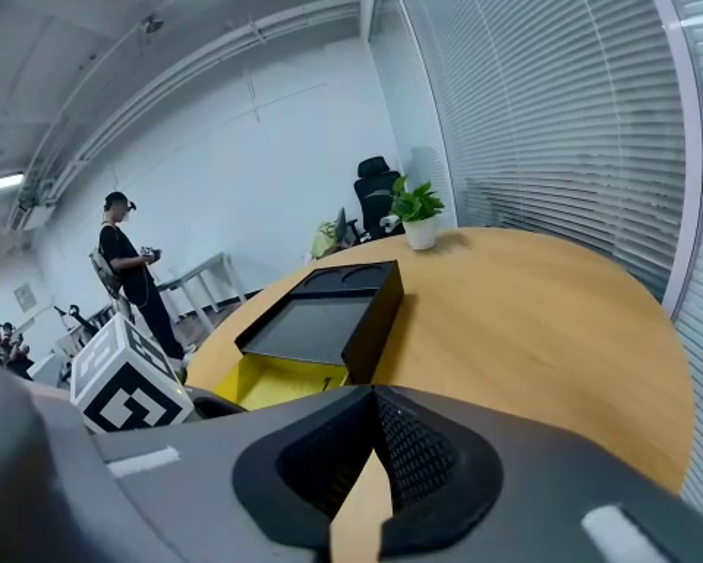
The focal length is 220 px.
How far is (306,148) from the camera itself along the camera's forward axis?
217.6 centimetres

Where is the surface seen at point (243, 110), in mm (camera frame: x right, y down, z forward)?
(-1252, -1880, 1999)

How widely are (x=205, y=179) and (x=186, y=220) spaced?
0.61 metres

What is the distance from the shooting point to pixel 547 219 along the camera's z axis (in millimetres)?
515

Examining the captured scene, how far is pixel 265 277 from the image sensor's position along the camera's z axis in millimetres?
2821

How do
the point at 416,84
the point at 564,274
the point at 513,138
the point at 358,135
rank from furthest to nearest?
the point at 358,135, the point at 416,84, the point at 513,138, the point at 564,274

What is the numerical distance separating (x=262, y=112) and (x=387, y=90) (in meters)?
1.38

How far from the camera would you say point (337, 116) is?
2020 mm

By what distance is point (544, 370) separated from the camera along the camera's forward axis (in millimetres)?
198

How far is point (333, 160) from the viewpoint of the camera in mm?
2220

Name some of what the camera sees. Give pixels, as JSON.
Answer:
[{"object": "person", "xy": [131, 258]}]

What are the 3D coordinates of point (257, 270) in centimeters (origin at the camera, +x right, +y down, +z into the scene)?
(-122.0, -13.5, 278.2)

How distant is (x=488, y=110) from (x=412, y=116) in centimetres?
90.1

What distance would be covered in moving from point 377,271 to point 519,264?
1.065 ft

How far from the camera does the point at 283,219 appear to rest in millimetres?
2507

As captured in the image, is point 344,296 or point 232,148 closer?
point 344,296

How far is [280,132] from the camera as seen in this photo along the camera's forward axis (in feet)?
6.92

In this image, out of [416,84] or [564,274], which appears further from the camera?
[416,84]
